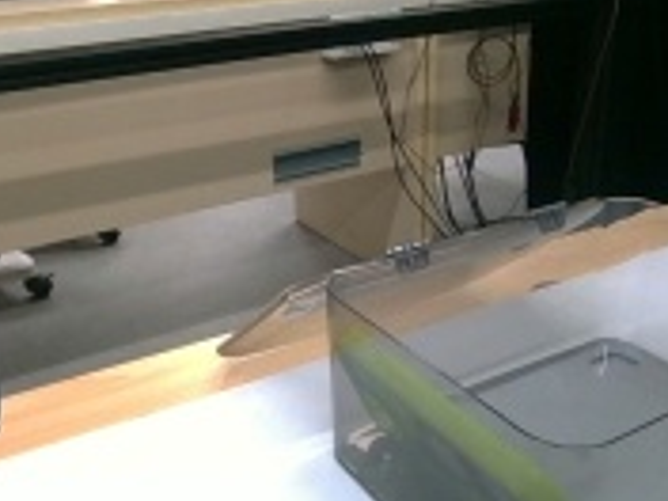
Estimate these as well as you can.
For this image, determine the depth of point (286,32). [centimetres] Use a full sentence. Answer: The camera is separated from point (286,32) by 123.4 cm.
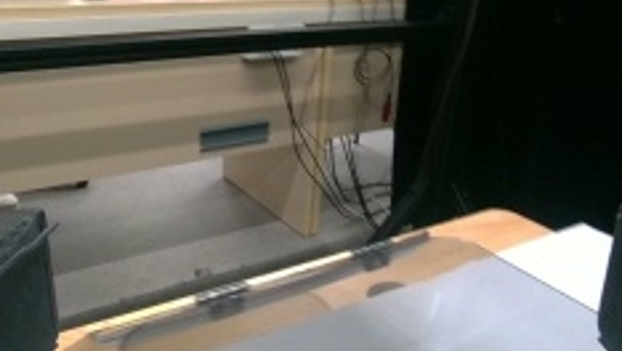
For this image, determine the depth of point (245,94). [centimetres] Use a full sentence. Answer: The camera is separated from point (245,94) by 155.9 cm.
